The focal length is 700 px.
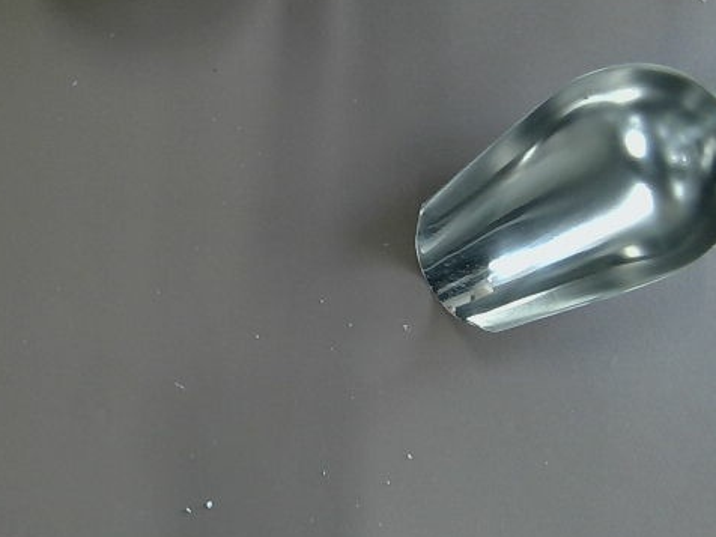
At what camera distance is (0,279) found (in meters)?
0.363

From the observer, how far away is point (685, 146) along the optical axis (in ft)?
1.057

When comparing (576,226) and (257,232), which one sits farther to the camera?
(257,232)

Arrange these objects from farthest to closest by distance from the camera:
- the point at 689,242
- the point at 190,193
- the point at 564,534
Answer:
the point at 190,193 → the point at 564,534 → the point at 689,242

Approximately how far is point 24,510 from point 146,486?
6.5cm

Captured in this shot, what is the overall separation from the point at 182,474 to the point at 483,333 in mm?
167

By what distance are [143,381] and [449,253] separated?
0.168 metres

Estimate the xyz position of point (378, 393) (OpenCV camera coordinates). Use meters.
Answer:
(0.010, 0.062, 0.348)

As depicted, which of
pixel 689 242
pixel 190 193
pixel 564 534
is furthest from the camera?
pixel 190 193

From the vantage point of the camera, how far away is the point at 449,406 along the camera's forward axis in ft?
1.133

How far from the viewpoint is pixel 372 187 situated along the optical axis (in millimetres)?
360

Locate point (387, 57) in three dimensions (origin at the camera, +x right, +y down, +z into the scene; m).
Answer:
(0.015, -0.111, 0.367)

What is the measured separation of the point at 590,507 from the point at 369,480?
4.15 inches

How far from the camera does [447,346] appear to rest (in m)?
0.349

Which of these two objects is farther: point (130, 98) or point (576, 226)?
point (130, 98)

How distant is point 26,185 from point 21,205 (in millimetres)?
11

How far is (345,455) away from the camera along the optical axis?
1.132ft

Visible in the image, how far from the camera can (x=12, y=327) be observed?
1.181 ft

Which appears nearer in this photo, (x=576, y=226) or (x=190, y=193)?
(x=576, y=226)

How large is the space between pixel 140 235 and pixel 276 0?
146 mm

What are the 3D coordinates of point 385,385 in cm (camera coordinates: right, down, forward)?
(1.4, 5.8, 34.8)

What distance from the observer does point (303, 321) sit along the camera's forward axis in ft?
1.160

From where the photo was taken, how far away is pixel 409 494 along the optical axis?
0.341 meters
